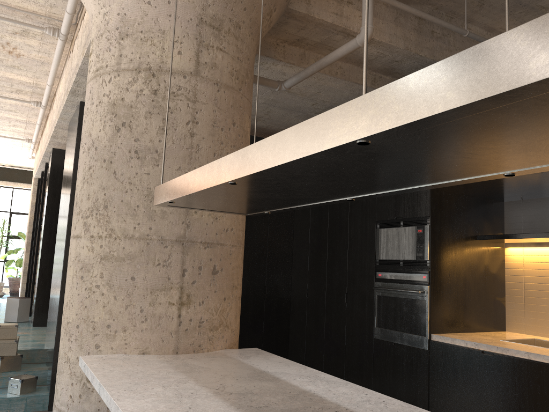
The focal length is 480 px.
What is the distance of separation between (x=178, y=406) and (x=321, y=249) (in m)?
3.88

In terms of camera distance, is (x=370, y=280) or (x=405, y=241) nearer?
(x=405, y=241)

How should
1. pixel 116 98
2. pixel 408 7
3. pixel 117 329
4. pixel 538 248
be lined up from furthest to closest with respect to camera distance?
pixel 538 248 → pixel 408 7 → pixel 116 98 → pixel 117 329

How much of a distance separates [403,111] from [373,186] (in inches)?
26.1

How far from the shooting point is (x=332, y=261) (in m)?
5.20

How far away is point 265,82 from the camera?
395cm

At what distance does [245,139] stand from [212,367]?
142 centimetres

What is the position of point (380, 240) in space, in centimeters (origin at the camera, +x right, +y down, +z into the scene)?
(102, 33, 457)

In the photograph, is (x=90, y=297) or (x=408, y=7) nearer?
(x=90, y=297)

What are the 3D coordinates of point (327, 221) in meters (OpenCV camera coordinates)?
(0.60, 0.17, 5.36)

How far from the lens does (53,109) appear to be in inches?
253

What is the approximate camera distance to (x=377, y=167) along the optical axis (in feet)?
4.05

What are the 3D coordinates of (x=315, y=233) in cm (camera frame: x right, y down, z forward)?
(48, 32, 554)

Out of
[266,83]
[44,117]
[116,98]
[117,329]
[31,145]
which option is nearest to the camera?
[117,329]

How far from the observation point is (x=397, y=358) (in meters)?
4.22

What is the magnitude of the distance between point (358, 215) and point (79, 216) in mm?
2941

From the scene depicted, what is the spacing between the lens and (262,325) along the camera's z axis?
5.64m

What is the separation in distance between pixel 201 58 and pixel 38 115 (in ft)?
19.4

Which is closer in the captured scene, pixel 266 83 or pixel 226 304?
pixel 226 304

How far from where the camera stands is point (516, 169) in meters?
1.17

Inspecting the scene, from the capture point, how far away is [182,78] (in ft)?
8.84

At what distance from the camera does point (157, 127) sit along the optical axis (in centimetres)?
263

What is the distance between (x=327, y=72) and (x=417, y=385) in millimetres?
2804
